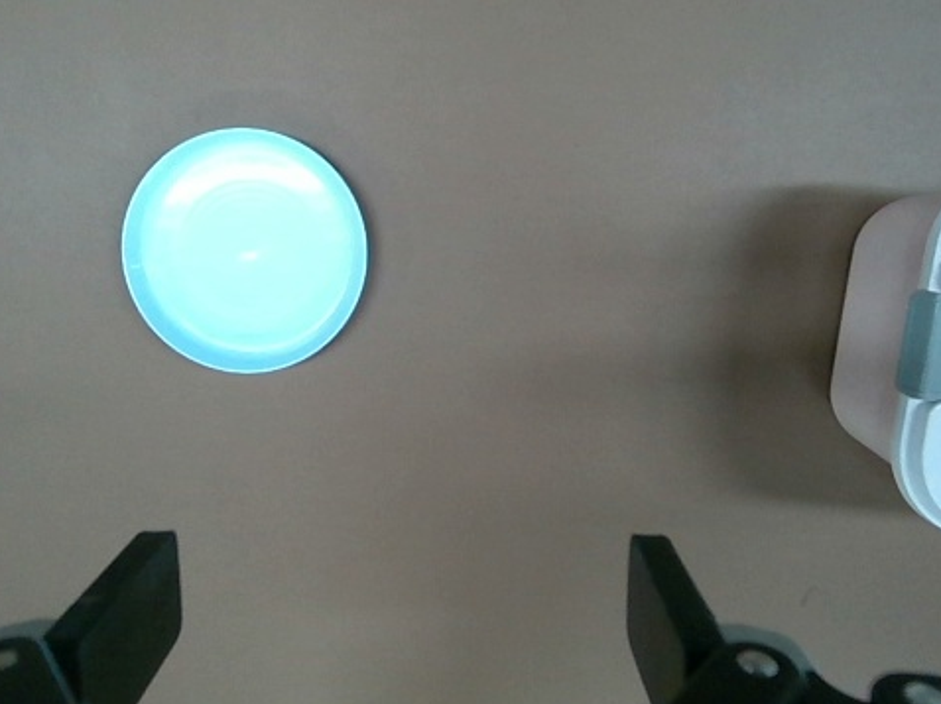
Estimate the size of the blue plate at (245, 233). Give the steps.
True size ≈ 18.6 cm
Opposite edges: (245, 128), (245, 372)
Size in the image = 372 - 128 = 244 px
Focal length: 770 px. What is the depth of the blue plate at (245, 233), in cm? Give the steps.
Distance from the camera = focal length · true size / size in the image = 770 · 18.6 / 244 = 58.7 cm
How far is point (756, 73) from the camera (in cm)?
58.1
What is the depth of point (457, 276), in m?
0.597
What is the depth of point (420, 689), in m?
0.637
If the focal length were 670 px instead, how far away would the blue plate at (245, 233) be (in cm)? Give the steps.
Distance from the camera = focal length · true size / size in the image = 670 · 18.6 / 244 = 51.1 cm
